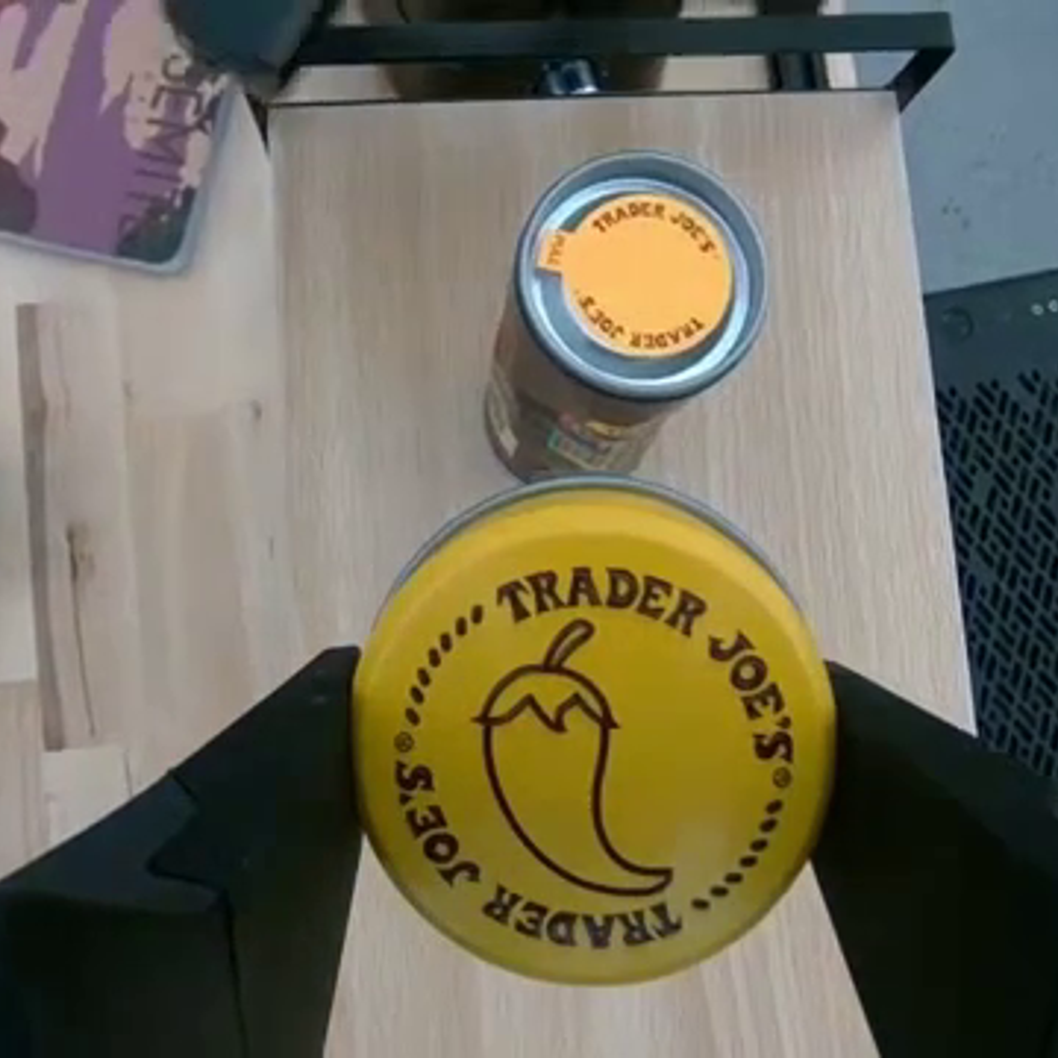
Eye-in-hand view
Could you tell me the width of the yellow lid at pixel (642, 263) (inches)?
1.3 inches
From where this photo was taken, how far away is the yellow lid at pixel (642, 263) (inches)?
7.1 inches
